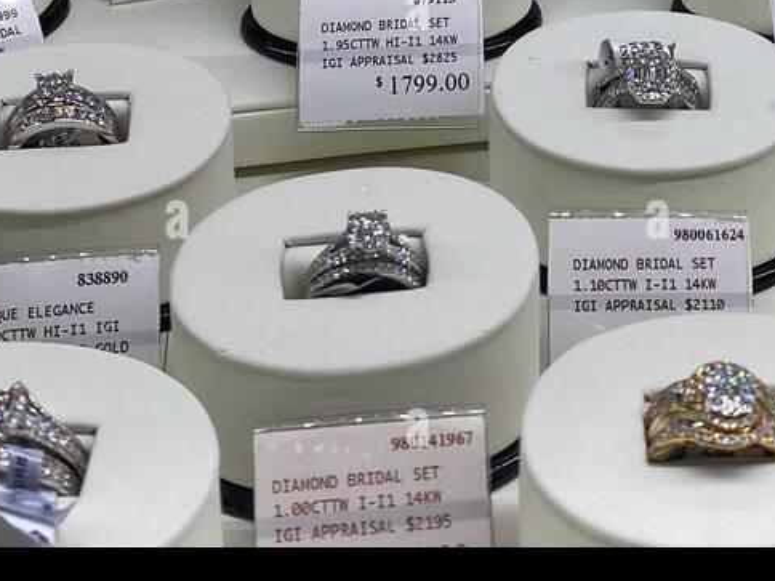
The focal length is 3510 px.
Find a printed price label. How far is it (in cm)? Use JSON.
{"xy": [375, 482], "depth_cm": 49.7}
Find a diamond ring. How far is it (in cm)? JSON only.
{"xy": [719, 418], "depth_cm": 46.8}
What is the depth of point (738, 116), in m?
0.558
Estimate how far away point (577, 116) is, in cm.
55.4
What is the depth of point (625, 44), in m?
0.567
